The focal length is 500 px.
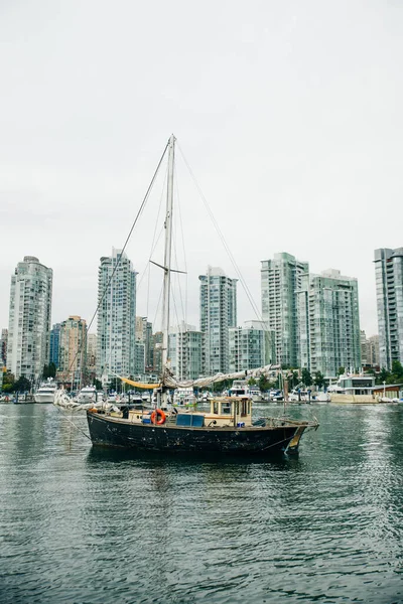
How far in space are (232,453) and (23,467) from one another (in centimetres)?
1453

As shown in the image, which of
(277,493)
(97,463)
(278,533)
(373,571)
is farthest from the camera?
(97,463)

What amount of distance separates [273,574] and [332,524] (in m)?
5.71

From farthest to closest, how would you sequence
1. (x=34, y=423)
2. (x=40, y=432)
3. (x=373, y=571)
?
(x=34, y=423), (x=40, y=432), (x=373, y=571)

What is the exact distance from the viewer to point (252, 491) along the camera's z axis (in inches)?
1029

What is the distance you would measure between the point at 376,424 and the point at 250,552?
58.7 metres

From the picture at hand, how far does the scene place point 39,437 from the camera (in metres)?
53.5

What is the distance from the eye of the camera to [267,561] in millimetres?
16594

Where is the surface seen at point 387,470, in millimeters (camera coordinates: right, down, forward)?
(12320, 11185, 33000)

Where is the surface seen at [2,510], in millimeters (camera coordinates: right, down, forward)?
(-8967, 9421, 22438)

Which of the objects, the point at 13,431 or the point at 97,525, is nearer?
the point at 97,525

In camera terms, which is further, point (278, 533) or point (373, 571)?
point (278, 533)

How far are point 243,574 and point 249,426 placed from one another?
21.6 m

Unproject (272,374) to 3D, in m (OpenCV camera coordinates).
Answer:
(6.33, 6.51, 44.38)

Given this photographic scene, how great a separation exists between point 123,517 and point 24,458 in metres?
19.8

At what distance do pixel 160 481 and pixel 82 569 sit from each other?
13.1m

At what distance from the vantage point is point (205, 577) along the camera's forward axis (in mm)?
15273

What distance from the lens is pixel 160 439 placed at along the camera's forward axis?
37.0m

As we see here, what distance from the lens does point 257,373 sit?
43.7 meters

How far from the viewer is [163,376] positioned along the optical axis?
40.2 metres

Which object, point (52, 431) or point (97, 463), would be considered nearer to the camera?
point (97, 463)

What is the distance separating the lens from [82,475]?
30703 mm

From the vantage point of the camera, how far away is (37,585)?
1463cm
